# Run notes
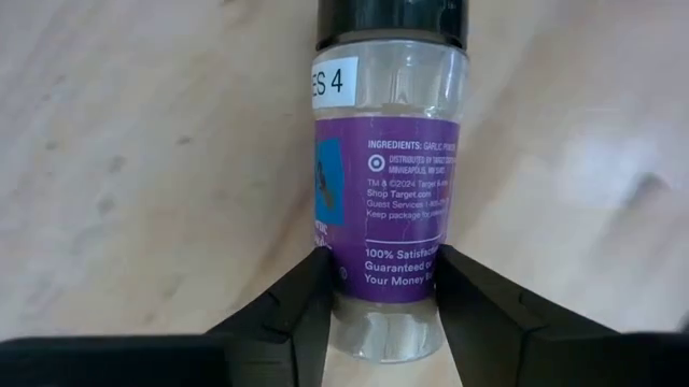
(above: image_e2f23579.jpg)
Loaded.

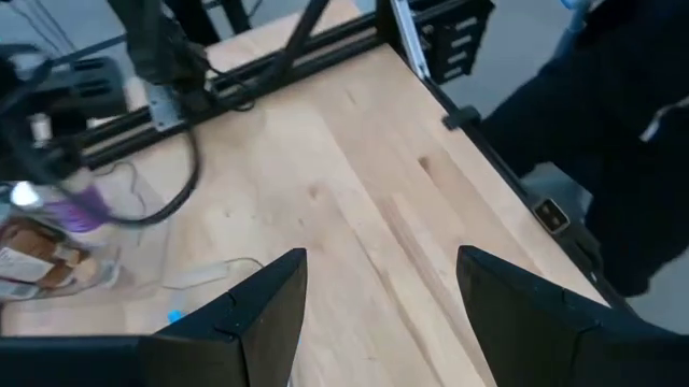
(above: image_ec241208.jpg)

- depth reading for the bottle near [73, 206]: 0.38 m
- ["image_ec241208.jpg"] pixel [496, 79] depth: 1.67 m
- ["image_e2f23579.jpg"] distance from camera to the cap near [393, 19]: 0.08 m
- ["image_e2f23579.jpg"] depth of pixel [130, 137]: 0.11 m
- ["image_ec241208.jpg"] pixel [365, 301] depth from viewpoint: 0.44 m
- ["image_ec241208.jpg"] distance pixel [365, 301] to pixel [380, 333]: 0.04 m
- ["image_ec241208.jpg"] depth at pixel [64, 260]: 0.46 m
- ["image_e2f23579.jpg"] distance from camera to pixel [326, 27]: 0.09 m
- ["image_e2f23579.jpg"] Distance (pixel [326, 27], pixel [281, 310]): 0.07 m
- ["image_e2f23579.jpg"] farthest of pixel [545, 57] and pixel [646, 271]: pixel [646, 271]
